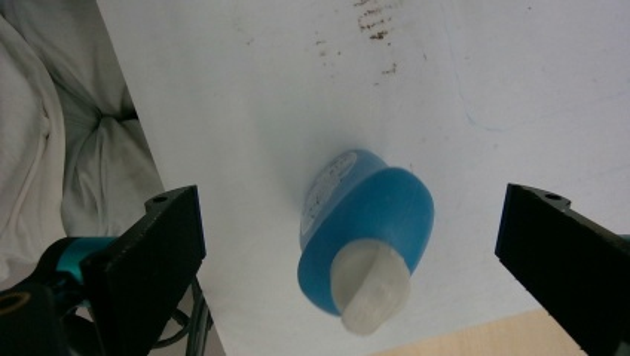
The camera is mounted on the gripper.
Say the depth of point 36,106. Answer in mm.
367 mm
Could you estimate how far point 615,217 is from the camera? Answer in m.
0.324 m
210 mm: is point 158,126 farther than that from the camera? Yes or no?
Yes
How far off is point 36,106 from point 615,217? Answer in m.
0.636 m
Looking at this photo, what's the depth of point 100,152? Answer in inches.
16.8 in
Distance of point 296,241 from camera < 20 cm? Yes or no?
No
